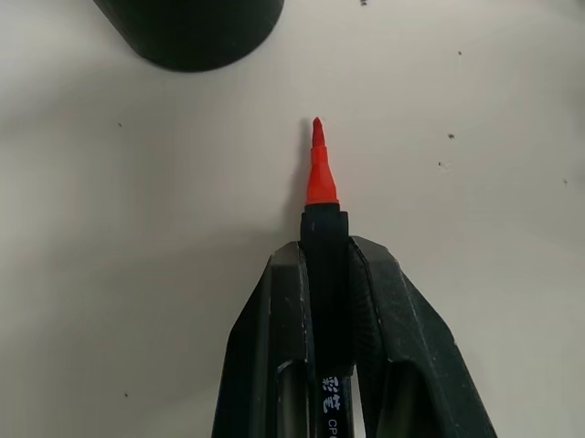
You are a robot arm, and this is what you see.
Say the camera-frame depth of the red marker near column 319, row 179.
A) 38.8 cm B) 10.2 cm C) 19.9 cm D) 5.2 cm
B)

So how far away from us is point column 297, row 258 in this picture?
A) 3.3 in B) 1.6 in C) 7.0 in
A)

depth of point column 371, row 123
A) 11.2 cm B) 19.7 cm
A)

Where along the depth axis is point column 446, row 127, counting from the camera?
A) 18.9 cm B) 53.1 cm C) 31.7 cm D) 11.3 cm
D)

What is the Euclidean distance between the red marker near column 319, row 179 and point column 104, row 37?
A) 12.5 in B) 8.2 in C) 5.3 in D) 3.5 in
D)

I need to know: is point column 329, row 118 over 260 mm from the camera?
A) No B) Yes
A)

